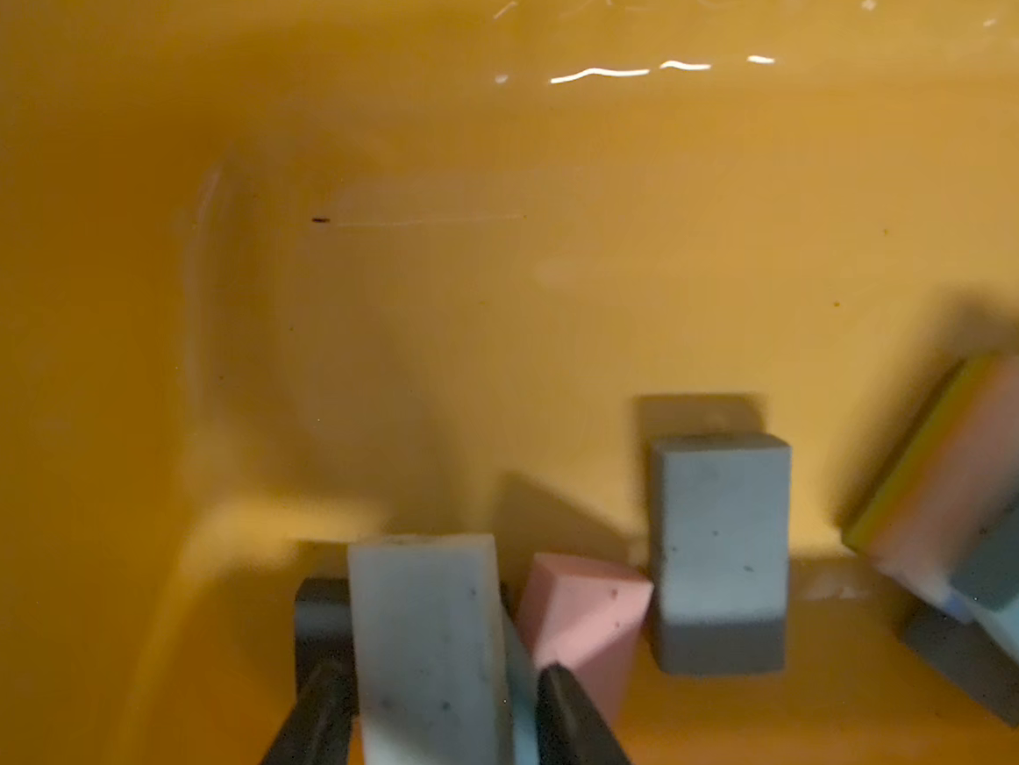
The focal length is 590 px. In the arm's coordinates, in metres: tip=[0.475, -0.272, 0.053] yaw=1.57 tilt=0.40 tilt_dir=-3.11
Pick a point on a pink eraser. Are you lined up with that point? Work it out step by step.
Pink eraser: pixel (583, 604)
Spot straight below the gripper: (450, 658)
Gap right in the image ≈ 0.026 m
Gap up in the image ≈ -0.001 m
Image right, in the arm's axes = (cos(yaw), sin(yaw)) = (cos(1.57), sin(1.57)) = (0.001, 1.000)
Image up, in the arm's axes = (-sin(yaw), cos(yaw)) = (-1.000, 0.001)
Move = gap right × image right + gap up × image up = 0.026 × (0.001, 1.000) + (-0.001) × (-1.000, 0.001) = (0.001, 0.026) m
Target = tip + move = (0.475, -0.272) + (0.001, 0.026) = (0.476, -0.246) m
Distance to move = √(0.001² + 0.026²) = 0.026 m
Lined up (within 0.02 m)? 0.026 ≥ 0.02, so no
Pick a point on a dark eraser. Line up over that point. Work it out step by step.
Dark eraser: pixel (951, 644)
Spot straight below the gripper: (450, 658)
Gap right in the image ≈ 0.099 m
Gap up in the image ≈ -0.010 m, ignoring height (the point only appears above the landing spot because of the viewpoint)
Image right, in the arm's axes = (cos(yaw), sin(yaw)) = (cos(1.57), sin(1.57)) = (0.001, 1.000)
Image up, in the arm's axes = (-sin(yaw), cos(yaw)) = (-1.000, 0.001)
Move = gap right × image right + gap up × image up = 0.099 × (0.001, 1.000) + (-0.010) × (-1.000, 0.001) = (0.010, 0.099) m
Target = tip + move = (0.475, -0.272) + (0.010, 0.099) = (0.485, -0.173) m
Distance to move = √(0.010² + 0.099²) = 0.100 m
Lined up before the move (within 0.02 m)? 0.100 ≥ 0.02, so no
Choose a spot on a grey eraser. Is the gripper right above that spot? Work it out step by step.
Grey eraser: pixel (718, 480)
Spot straight below the gripper: (450, 658)
Gap right in the image ≈ 0.051 m
Gap up in the image ≈ 0.022 m
Image right, in the arm's axes = (cos(yaw), sin(yaw)) = (cos(1.57), sin(1.57)) = (0.001, 1.000)
Image up, in the arm's axes = (-sin(yaw), cos(yaw)) = (-1.000, 0.001)
Move = gap right × image right + gap up × image up = 0.051 × (0.001, 1.000) + 0.022 × (-1.000, 0.001) = (-0.022, 0.051) m
Target = tip + move = (0.475, -0.272) + (-0.022, 0.051) = (0.453, -0.221) m
Distance to move = √((-0.022)² + 0.051²) = 0.056 m
Lined up (within 0.02 m)? 0.056 ≥ 0.02, so no
